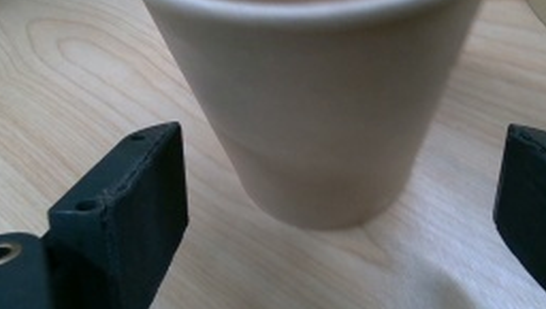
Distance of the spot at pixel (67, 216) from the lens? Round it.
0.06 meters, roughly.
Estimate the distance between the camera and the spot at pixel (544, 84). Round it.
I'd say 0.15 meters.
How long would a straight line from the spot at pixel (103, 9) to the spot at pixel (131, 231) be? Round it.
Close to 0.15 meters.
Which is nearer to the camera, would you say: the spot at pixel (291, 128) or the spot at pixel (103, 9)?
The spot at pixel (291, 128).
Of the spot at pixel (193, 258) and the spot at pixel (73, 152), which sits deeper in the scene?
The spot at pixel (73, 152) is deeper.
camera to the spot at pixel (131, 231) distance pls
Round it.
I'd estimate 0.07 meters.
